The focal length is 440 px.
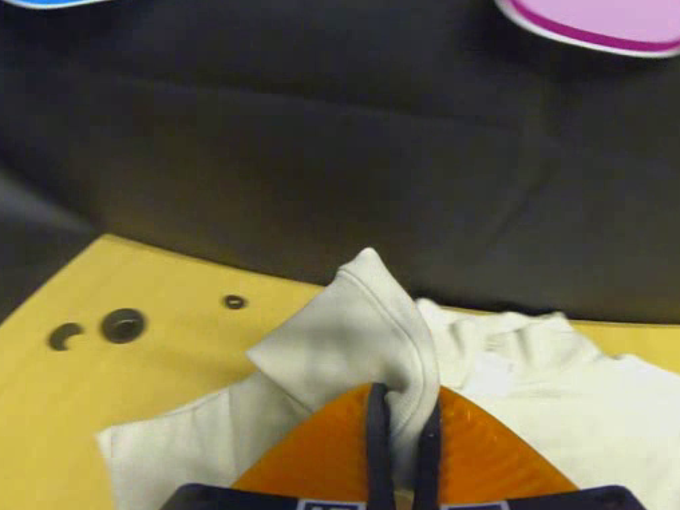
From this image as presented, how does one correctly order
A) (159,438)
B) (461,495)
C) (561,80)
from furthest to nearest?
(159,438) > (561,80) > (461,495)

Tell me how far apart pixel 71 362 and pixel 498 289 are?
418 millimetres

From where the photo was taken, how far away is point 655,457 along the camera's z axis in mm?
249

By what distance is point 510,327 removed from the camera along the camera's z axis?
376mm

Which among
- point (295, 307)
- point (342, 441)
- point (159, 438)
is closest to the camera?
point (342, 441)

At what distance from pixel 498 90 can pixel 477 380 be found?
26.1 cm

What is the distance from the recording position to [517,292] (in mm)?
360

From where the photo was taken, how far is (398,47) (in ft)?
0.669

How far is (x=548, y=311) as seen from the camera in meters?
0.377

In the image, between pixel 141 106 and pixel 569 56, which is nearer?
pixel 569 56

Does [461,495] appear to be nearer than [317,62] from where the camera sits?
Yes

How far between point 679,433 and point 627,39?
36.7cm

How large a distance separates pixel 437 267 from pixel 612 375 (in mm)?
205

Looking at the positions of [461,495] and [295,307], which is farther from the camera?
[295,307]

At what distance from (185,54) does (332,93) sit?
0.104m

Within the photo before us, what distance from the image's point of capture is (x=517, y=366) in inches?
13.61

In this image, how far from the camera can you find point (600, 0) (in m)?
0.146

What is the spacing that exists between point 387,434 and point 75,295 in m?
0.450

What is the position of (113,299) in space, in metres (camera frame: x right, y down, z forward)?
(-0.253, 0.062, 0.428)

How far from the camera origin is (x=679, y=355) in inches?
13.90

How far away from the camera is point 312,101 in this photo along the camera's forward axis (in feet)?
0.804

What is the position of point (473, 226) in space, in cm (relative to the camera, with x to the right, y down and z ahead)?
(9.7, -2.2, 30.3)

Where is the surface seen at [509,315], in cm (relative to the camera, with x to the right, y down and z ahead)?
(15.9, 6.9, 38.4)
